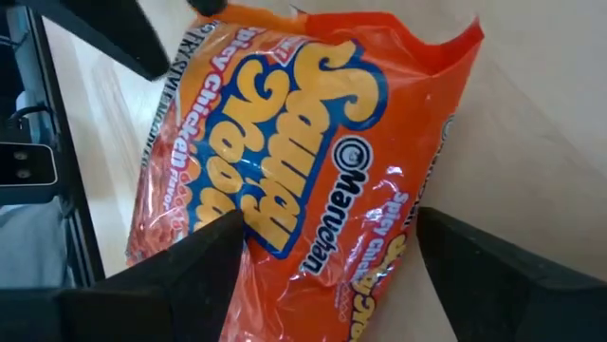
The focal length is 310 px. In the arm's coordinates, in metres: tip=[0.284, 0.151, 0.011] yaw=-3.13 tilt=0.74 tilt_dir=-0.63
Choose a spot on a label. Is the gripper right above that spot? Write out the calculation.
Label: pixel (303, 142)
Going straight down, the gripper lands at: (331, 221)
Gap right in the picture ≈ 0.004 m
Gap up in the picture ≈ 0.025 m
Picture right, in the arm's axes = (cos(yaw), sin(yaw)) = (cos(-3.13), sin(-3.13)) = (-1.000, -0.012)
Picture up, in the arm's axes = (-sin(yaw), cos(yaw)) = (0.012, -1.000)
Move = gap right × picture right + gap up × picture up = 0.004 × (-1.000, -0.012) + 0.025 × (0.012, -1.000) = (-0.004, -0.025) m
New position = tip + move = (0.284, 0.151) + (-0.004, -0.025) = (0.280, 0.126) m
Distance to move = √((-0.004)² + (-0.025)²) = 0.025 m
Lined up (within 0.02 m)? 0.025 ≥ 0.02, so no
